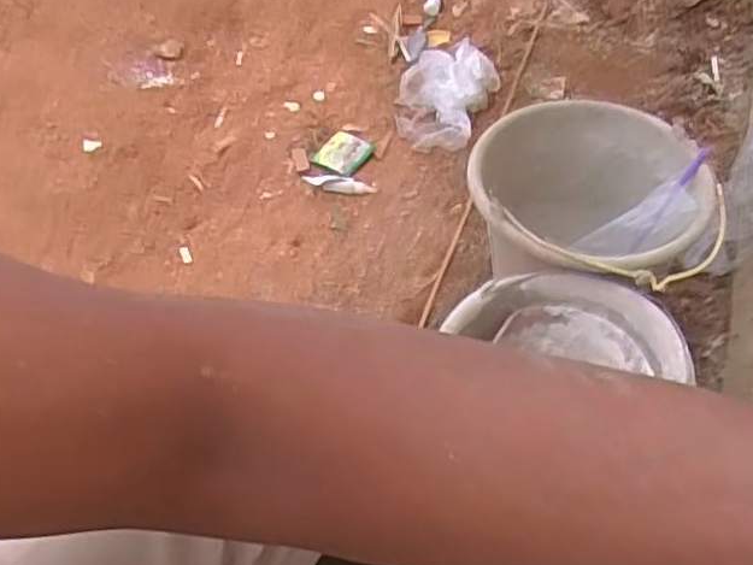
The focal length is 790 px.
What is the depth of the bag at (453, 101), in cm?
127.2
